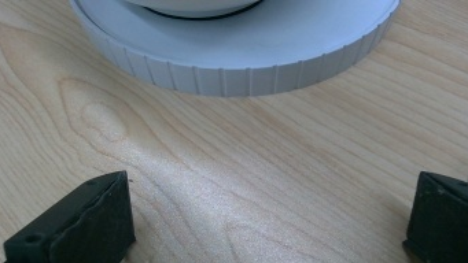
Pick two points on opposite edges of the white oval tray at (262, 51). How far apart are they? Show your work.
Actual size ≈ 12.1 cm
Edges: (96, 47), (372, 47)
Size in pixels = 372 - 96 = 276 px
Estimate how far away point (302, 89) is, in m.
0.125
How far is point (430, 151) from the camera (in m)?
0.111
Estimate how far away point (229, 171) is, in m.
0.108
